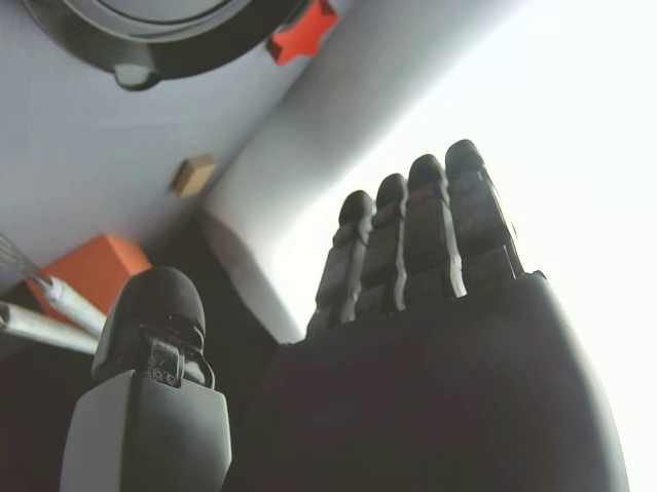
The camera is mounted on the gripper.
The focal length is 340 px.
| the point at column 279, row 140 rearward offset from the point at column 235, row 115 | 6.9 cm. |
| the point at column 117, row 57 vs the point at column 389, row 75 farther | The point at column 389, row 75. |
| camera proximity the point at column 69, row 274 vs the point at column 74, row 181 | The point at column 74, row 181. |
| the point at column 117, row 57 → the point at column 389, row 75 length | 24.4 cm. |
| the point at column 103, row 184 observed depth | 34.5 cm. |
